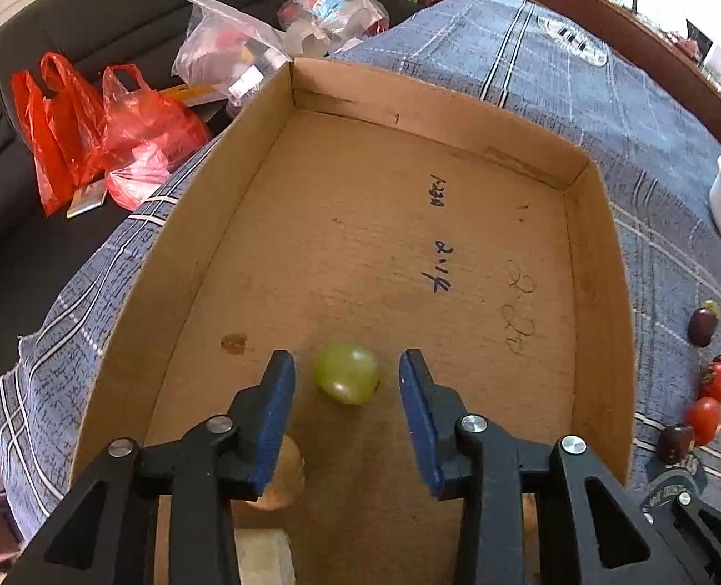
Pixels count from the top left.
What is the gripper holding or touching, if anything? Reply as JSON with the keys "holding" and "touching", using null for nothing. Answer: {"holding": null, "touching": null}
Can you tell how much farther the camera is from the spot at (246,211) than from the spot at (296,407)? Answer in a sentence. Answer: That's about 3 cm.
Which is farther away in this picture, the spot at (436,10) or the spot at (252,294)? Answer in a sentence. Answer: That's the spot at (436,10).
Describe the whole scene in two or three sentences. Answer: A shallow brown cardboard box with handwriting on its base sits on blue denim-like fabric, with a round green fruit and some pale items inside it. Small red and dark fruits lie on the fabric to the right, and red and clear plastic bags are on a dark surface at the upper left. Black gripper parts reach in from the bottom of the view.
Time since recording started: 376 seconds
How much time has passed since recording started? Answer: 376 seconds
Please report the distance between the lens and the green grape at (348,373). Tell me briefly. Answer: Estimated at 12 cm.
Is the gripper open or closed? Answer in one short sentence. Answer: The gripper is open.
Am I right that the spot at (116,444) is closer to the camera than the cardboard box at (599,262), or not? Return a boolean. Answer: True
